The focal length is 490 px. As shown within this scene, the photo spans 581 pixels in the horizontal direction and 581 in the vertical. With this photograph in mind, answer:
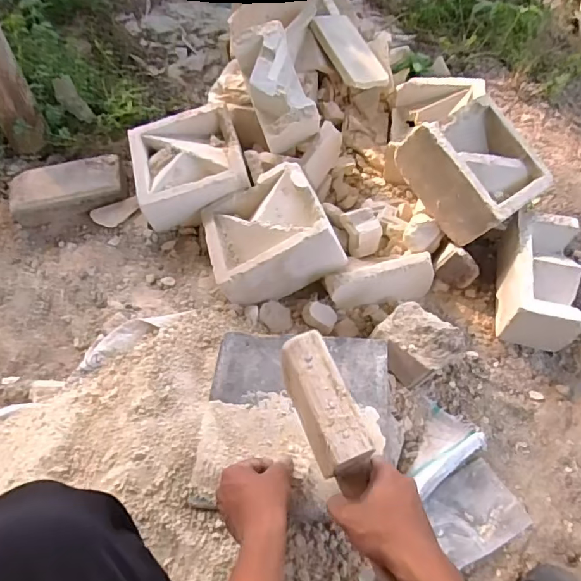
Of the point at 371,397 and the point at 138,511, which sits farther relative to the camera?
the point at 371,397

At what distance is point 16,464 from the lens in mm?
663

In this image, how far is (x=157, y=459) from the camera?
62.3cm

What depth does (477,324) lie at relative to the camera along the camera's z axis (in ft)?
2.678

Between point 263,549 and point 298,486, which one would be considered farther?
point 298,486

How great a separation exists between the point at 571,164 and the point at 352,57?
497 mm

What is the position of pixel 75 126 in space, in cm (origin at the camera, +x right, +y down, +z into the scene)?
(-48.1, -36.6, 109.0)

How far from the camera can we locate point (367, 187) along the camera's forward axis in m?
1.021

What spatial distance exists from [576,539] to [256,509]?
43.3cm

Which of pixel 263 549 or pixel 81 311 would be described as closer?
pixel 263 549

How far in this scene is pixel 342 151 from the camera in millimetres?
1051

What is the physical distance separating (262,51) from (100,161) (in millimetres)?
385

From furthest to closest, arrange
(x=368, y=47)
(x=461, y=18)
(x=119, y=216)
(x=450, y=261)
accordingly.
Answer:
(x=461, y=18), (x=368, y=47), (x=119, y=216), (x=450, y=261)

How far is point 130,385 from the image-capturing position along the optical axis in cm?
71.8

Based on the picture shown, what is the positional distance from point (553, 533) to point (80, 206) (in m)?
0.948

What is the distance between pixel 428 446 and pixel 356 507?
0.251 meters

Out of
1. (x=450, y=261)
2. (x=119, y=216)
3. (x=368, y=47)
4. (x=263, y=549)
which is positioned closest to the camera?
(x=263, y=549)

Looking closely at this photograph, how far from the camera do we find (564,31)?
1.600m

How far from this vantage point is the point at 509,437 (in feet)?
2.310

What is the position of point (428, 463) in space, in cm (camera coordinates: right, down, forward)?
(18.9, 23.7, 66.7)

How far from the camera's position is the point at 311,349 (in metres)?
0.534

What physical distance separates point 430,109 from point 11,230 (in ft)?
2.914

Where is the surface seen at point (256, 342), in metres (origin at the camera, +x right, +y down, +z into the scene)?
(-0.051, 0.077, 0.724)
